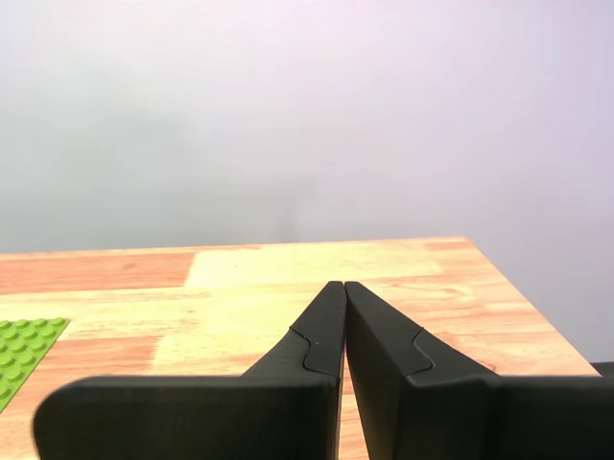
Pixel [39, 136] — depth (cm)? Answer in JSON. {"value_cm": 92.1}
what is distance of pixel [463, 99] to the camera
Give it in cm. Answer in JSON. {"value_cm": 95.4}
Need depth of pixel [75, 142] from the camera. Give it in cm. Answer in JSON. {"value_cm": 93.3}
Give an estimate of the distance between pixel [278, 85] and pixel [463, 99]. Give it in cm. Answer in JSON. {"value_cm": 46.7}
Please report the distance between the lens and pixel [592, 341]. Give it in cm. Answer in JSON. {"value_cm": 134.5}
Is pixel [480, 405] located more distant from the camera compared to pixel [278, 85]? Answer in JSON. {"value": false}
Please report the distance between the lens and pixel [237, 64]. Give it in cm. Answer in JSON. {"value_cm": 88.6}
Find the distance between pixel [39, 136] and pixel [592, 341]. Give it in cm. Answer in JSON. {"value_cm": 183.8}
